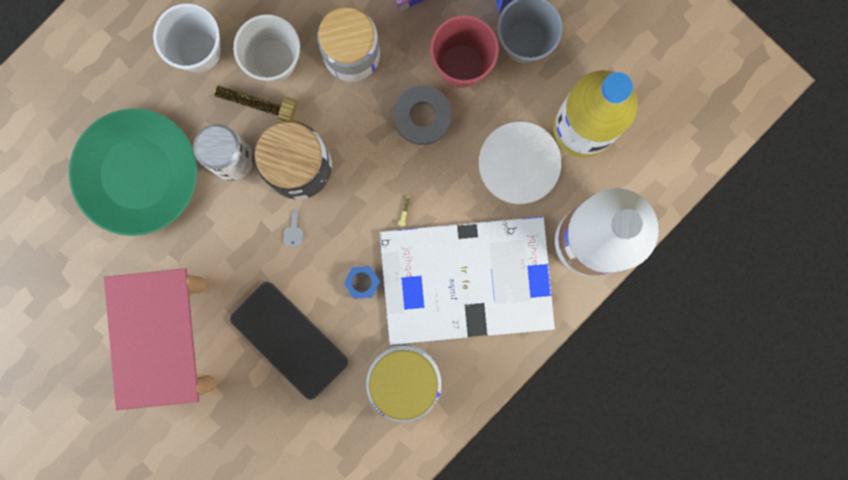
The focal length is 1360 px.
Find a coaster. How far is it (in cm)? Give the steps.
Position in the image: (519, 162)
Edge pixels: (479, 163), (560, 163)
Apparent span = 560 − 479 = 81 px
Actual span ≈ 10.0 cm
Depth = focal length × actual span ÷ apparent span = 1360 × 10.0 ÷ 81 = 167.9 cm
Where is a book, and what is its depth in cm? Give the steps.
Position in the image: (466, 280)
Edge pixels: (385, 288), (548, 273)
Apparent span = √((548 − 385)² + (288 − 273)²) = 164 px
Actual span ≈ 20.0 cm
Depth = focal length × actual span ÷ apparent span = 1360 × 20.0 ÷ 164 = 165.9 cm
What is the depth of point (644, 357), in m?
2.541
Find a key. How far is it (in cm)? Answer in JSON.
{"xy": [293, 232], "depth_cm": 167.8}
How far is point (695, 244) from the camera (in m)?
2.553
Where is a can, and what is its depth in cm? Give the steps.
Position in the image: (223, 152)
Edge pixels: (208, 167), (238, 137)
Apparent span = √((238 − 208)² + (167 − 137)²) = 42 px
Actual span ≈ 4.9 cm
Depth = focal length × actual span ÷ apparent span = 1360 × 4.9 ÷ 42 = 158.7 cm
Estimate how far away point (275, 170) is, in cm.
155.3
